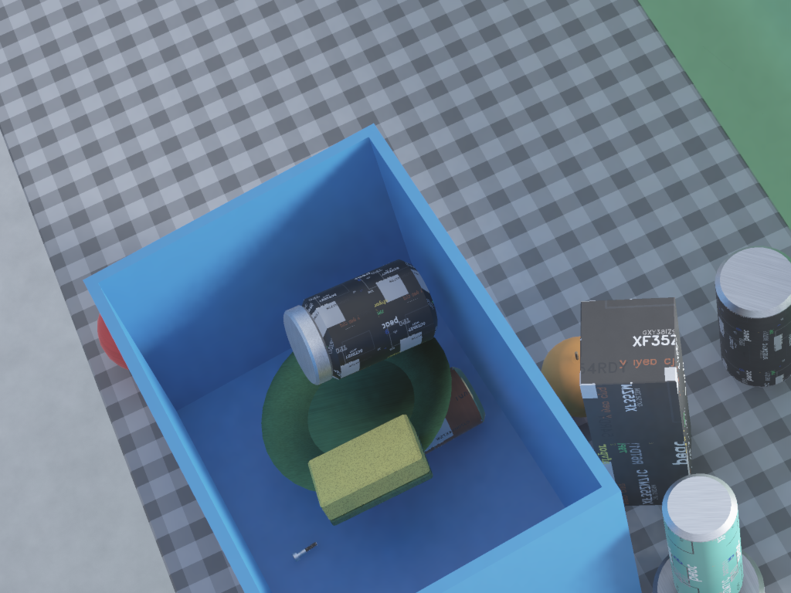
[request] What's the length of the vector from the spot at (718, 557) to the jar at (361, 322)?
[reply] 0.33 metres.
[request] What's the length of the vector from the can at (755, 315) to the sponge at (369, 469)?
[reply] 0.32 metres.
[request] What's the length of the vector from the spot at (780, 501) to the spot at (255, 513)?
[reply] 0.43 metres.
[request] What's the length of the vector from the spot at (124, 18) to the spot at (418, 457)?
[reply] 0.67 metres.
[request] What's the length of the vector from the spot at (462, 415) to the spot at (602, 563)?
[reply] 0.22 metres.
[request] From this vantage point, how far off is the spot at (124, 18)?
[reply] 1.93 metres.
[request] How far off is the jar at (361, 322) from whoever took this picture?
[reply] 1.51 metres.
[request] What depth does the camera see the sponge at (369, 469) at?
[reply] 1.49 metres.
